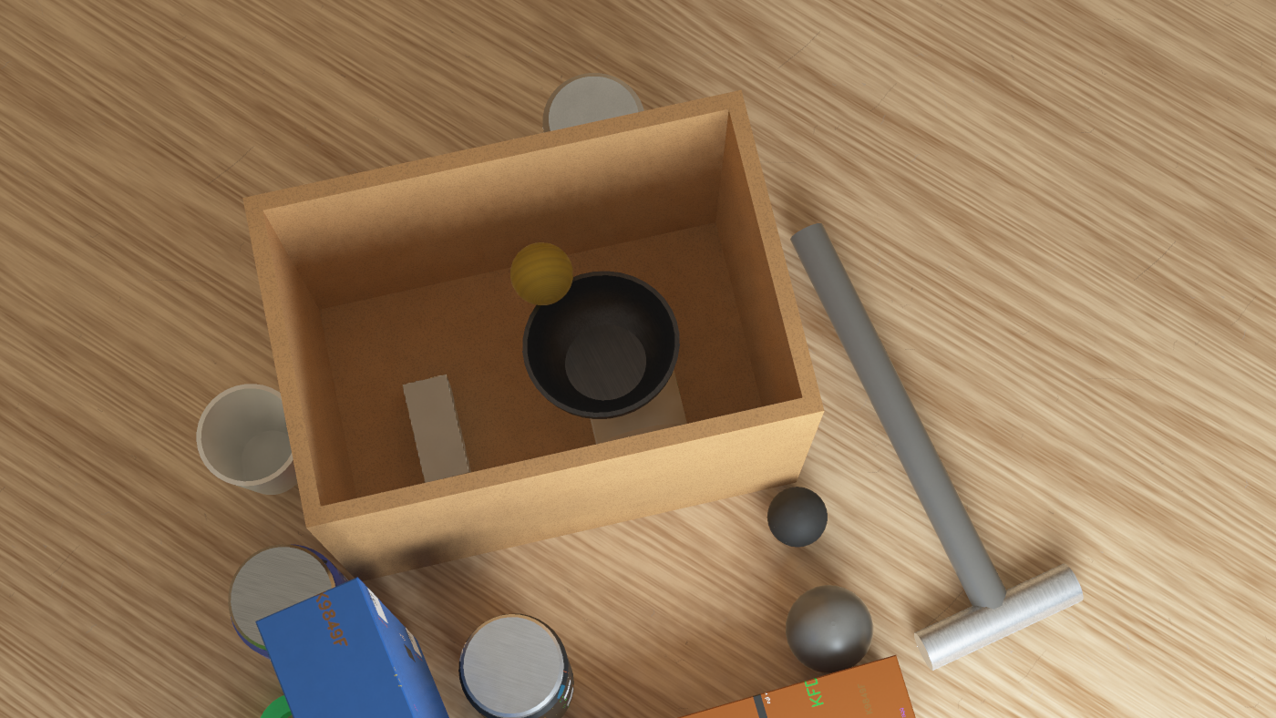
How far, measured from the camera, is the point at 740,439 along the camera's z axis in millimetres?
1195

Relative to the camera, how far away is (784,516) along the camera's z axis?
4.397ft

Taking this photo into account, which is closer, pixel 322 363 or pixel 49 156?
pixel 322 363

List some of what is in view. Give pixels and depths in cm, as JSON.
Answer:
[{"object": "cup", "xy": [248, 439], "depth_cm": 138.4}, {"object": "jar", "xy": [516, 669], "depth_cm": 122.1}]

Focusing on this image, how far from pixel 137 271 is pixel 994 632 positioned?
2.069 feet

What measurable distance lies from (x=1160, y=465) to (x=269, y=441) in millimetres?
601

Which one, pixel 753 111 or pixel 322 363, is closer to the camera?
pixel 322 363

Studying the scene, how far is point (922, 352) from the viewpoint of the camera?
1.405m

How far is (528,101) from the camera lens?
1450 mm

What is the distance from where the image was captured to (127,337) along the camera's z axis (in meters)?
1.409

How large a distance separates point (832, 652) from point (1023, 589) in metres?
0.139

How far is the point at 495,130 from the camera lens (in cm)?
144.5

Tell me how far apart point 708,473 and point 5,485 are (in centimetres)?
48.2

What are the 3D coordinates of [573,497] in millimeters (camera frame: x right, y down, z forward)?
(-39, 84, 1249)

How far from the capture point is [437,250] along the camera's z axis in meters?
1.344

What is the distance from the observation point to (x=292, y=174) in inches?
56.58

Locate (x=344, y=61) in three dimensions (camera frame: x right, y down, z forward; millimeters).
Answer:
(-208, -211, 1458)
